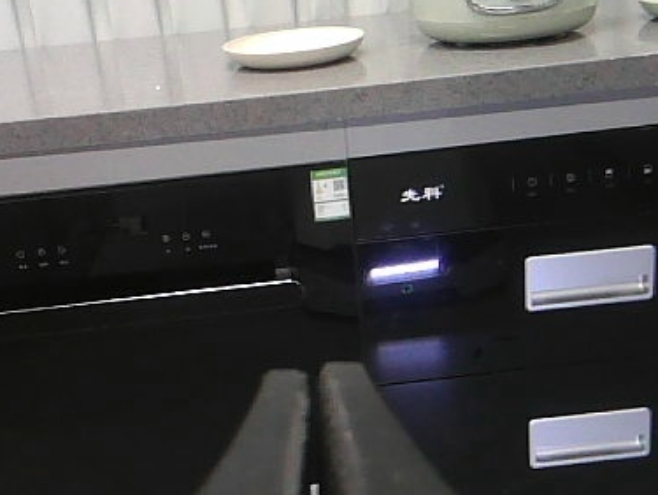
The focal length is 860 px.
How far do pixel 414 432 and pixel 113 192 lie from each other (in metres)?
0.509

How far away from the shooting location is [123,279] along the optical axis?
3.512ft

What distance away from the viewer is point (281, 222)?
106.0 cm

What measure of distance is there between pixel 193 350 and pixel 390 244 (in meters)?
0.280

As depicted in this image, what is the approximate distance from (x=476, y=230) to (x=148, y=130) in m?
0.414

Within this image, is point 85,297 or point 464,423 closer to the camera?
point 85,297

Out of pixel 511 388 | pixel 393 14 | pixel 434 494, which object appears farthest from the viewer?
pixel 393 14

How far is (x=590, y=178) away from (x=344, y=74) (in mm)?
323

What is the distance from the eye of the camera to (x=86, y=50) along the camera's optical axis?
1486 mm

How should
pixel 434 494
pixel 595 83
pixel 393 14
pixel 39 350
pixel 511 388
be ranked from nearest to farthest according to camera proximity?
pixel 434 494 < pixel 595 83 < pixel 39 350 < pixel 511 388 < pixel 393 14

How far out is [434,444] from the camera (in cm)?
119.8

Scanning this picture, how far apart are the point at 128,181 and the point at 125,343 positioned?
0.683 ft

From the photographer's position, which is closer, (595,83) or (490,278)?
(595,83)

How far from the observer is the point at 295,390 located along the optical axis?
0.358 ft

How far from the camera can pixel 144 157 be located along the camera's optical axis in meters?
1.015

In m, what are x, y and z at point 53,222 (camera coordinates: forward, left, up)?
(1.036, 0.327, 0.030)

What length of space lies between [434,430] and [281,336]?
252 millimetres

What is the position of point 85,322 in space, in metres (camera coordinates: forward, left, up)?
(1.065, 0.296, -0.091)

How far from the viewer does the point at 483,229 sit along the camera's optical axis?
1.084 metres

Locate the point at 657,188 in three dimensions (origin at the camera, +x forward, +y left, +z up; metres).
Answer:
(1.081, -0.399, 0.072)

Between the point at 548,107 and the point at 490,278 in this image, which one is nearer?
the point at 548,107

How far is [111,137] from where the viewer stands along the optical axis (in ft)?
3.277

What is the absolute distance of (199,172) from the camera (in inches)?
40.43
